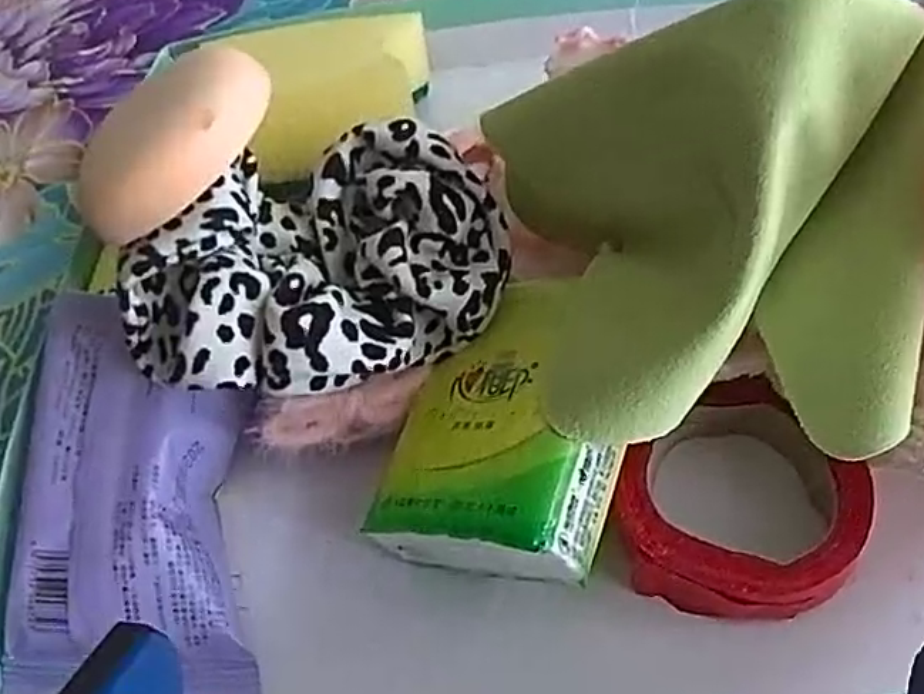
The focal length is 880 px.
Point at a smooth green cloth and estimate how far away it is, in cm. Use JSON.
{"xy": [738, 168], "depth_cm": 14.3}
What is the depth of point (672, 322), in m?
0.159
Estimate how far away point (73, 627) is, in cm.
16.7
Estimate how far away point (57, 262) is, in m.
0.265
